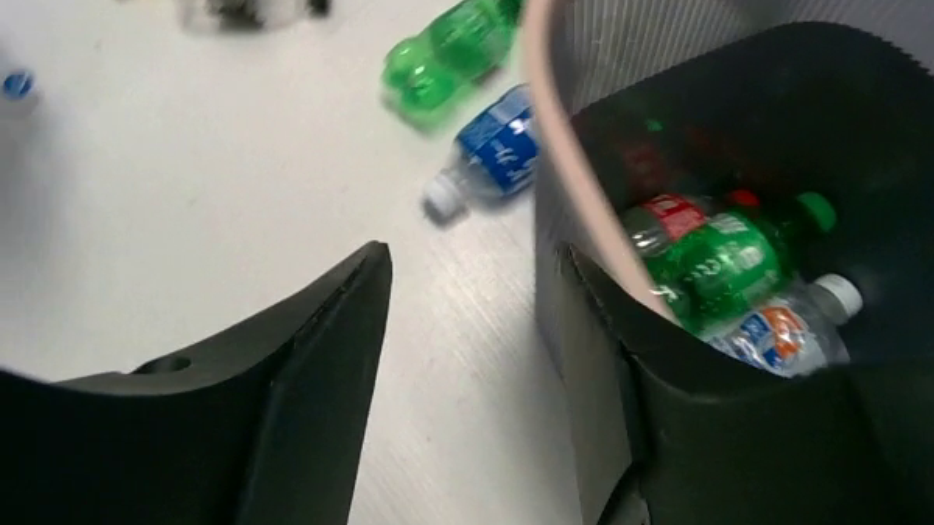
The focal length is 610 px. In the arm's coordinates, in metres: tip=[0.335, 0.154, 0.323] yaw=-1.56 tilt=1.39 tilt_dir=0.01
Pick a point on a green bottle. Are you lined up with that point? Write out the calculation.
Green bottle: pixel (433, 67)
Going straight down, the gripper lands at: (475, 427)
Error right in the picture ≈ -0.040 m
Error up in the picture ≈ 0.262 m
Picture right, in the arm's axes = (cos(yaw), sin(yaw)) = (cos(-1.56), sin(-1.56)) = (0.011, -1.000)
Picture up, in the arm's axes = (-sin(yaw), cos(yaw)) = (1.000, 0.011)
Move = error right × picture right + error up × picture up = -0.040 × (0.011, -1.000) + 0.262 × (1.000, 0.011) = (0.262, 0.043) m
Goal = tip + move = (0.335, 0.154) + (0.262, 0.043) = (0.597, 0.197) m
Distance to move = √(0.262² + 0.043²) = 0.266 m
Lined up (within 0.02 m)? 0.266 ≥ 0.02, so no
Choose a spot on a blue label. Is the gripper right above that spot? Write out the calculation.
Blue label: pixel (495, 140)
Going straight down, the gripper lands at: (475, 427)
Error right in the picture ≈ 0.010 m
Error up in the picture ≈ 0.193 m
Picture right, in the arm's axes = (cos(yaw), sin(yaw)) = (cos(-1.56), sin(-1.56)) = (0.011, -1.000)
Picture up, in the arm's axes = (-sin(yaw), cos(yaw)) = (1.000, 0.011)
Move = error right × picture right + error up × picture up = 0.010 × (0.011, -1.000) + 0.193 × (1.000, 0.011) = (0.193, -0.008) m
Goal = tip + move = (0.335, 0.154) + (0.193, -0.008) = (0.528, 0.146) m
Distance to move = √(0.193² + (-0.008)²) = 0.193 m
Lined up (within 0.02 m)? 0.193 ≥ 0.02, so no
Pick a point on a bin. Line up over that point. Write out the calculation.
Bin: pixel (769, 21)
Going straight down, the gripper lands at: (475, 427)
Error right in the picture ≈ 0.148 m
Error up in the picture ≈ 0.169 m
Picture right, in the arm's axes = (cos(yaw), sin(yaw)) = (cos(-1.56), sin(-1.56)) = (0.011, -1.000)
Picture up, in the arm's axes = (-sin(yaw), cos(yaw)) = (1.000, 0.011)
Move = error right × picture right + error up × picture up = 0.148 × (0.011, -1.000) + 0.169 × (1.000, 0.011) = (0.171, -0.146) m
Goal = tip + move = (0.335, 0.154) + (0.171, -0.146) = (0.506, 0.008) m
Distance to move = √(0.171² + (-0.146)²) = 0.225 m
Already lined up (within 0.02 m)? 0.225 ≥ 0.02, so no
